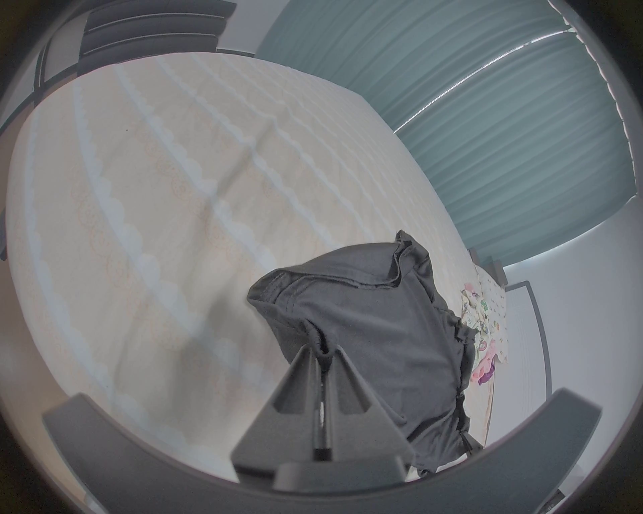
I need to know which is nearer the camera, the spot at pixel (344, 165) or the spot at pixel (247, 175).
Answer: The spot at pixel (247, 175)
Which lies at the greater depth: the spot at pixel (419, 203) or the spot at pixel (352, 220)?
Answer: The spot at pixel (419, 203)
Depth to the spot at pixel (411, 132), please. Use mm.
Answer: 1100 millimeters
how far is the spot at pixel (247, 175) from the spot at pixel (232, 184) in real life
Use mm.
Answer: 23 millimeters
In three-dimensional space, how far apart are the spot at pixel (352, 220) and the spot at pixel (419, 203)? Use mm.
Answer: 437 millimeters
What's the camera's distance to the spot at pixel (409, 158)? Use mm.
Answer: 826 millimeters
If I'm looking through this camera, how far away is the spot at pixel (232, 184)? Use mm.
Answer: 149 millimeters
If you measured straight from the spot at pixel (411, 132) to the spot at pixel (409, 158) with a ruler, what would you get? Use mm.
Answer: 564 millimeters
